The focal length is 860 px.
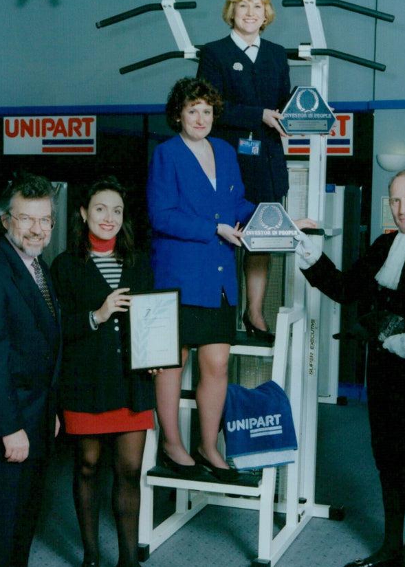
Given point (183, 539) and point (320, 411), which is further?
point (320, 411)

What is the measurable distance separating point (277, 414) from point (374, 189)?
392 centimetres

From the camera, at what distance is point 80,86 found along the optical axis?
7979mm

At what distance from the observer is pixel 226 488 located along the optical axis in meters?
3.55

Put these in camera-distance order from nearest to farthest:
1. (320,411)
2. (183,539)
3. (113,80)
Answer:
(183,539)
(320,411)
(113,80)

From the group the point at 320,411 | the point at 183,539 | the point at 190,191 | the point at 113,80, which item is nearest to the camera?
the point at 190,191

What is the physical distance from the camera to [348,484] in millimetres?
4877

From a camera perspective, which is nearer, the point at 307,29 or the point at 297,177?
the point at 297,177

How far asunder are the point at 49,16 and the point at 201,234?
5.39 meters

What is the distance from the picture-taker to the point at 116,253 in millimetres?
3282

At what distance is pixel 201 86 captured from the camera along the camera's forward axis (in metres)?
3.40

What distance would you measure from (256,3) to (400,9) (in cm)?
382

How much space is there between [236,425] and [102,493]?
4.40 ft

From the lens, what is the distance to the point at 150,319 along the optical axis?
10.5 ft

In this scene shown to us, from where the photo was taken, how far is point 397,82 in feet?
23.2

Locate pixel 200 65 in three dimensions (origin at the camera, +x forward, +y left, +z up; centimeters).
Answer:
(374, 1, 95)

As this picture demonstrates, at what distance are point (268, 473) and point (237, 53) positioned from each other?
5.87 feet

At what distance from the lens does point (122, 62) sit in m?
7.83

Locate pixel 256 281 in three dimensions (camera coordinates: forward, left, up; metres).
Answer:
(3.89, -0.24, 0.01)

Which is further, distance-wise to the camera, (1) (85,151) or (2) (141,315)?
(1) (85,151)

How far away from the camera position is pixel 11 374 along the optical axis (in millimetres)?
2769

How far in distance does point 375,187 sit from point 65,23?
3253 millimetres

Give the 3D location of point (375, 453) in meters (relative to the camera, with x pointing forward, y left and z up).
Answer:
(3.58, -0.72, -0.71)
